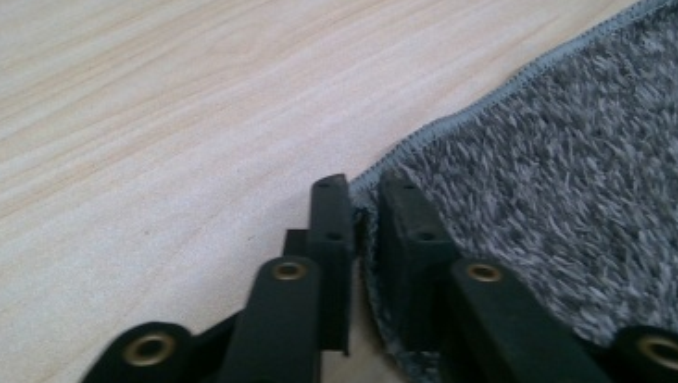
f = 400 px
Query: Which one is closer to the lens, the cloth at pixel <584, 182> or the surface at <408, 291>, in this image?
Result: surface at <408, 291>
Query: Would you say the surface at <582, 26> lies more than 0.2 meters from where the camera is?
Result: Nope
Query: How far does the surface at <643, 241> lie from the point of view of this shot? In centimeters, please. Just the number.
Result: 9.8
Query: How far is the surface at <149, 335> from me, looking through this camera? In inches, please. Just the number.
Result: 2.5
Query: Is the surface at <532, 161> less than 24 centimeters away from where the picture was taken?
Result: Yep
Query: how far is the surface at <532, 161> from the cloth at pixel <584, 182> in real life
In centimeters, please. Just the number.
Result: 1.4
